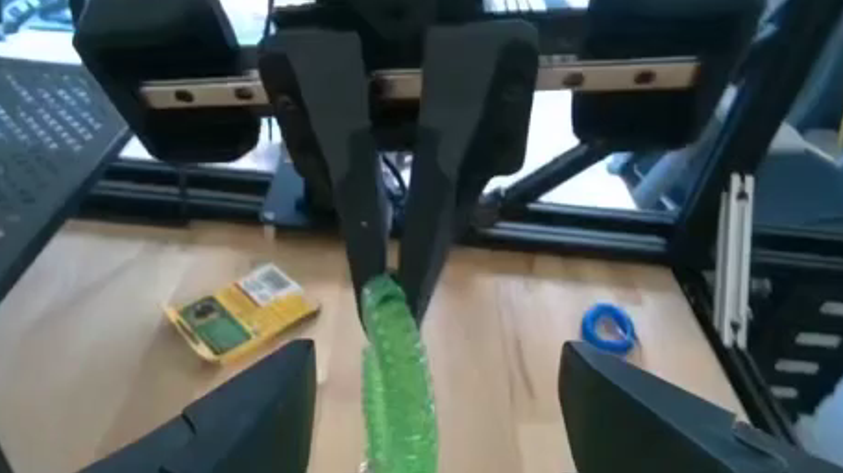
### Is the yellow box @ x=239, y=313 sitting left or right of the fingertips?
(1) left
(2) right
(1) left

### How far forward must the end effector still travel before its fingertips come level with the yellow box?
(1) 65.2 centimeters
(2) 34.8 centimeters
(2) 34.8 centimeters

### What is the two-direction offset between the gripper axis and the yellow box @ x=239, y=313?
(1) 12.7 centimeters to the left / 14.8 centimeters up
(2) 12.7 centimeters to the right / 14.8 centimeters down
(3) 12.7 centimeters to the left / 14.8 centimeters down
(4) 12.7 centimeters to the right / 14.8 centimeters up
(3) 12.7 centimeters to the left / 14.8 centimeters down

